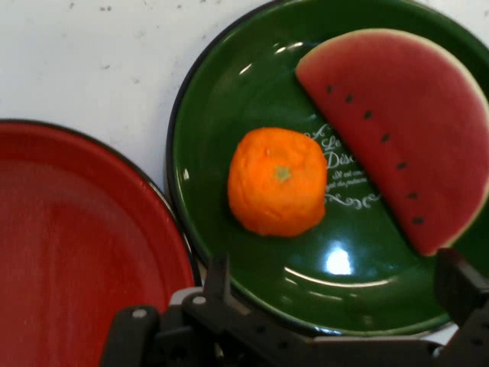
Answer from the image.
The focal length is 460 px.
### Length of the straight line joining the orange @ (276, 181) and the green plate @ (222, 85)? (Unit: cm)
about 9.5cm

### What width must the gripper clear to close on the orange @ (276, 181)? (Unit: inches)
about 2.2in

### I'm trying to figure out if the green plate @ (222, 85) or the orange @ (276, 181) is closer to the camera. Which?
the orange

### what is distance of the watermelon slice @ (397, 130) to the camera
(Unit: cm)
about 28.5cm

